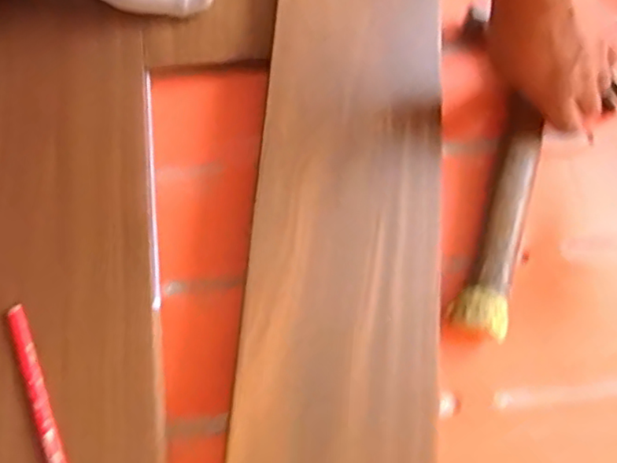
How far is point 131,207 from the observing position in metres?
0.498

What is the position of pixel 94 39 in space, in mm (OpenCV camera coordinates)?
(-193, -173, 528)

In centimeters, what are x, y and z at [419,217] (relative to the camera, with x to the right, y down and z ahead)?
(8.9, -1.3, 51.7)

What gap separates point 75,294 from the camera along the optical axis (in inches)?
18.70

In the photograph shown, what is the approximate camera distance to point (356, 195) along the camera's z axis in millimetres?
496

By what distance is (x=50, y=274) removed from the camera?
1.565ft

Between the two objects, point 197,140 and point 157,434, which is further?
point 197,140

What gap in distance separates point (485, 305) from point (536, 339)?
0.063 metres

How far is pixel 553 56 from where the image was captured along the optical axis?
45.8 cm

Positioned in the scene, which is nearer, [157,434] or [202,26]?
[157,434]

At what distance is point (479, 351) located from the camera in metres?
0.511

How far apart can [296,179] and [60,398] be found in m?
0.239

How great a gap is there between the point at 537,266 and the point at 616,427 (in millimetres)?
127

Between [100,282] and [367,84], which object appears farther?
[367,84]

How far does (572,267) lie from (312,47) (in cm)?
27.9

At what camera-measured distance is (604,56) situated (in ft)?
1.613

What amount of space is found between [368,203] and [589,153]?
0.681ft

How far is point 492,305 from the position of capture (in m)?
0.484

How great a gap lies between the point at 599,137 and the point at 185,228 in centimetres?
36.8

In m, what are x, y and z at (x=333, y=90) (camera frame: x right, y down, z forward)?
(0.021, -0.120, 0.514)

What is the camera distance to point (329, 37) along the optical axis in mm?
527
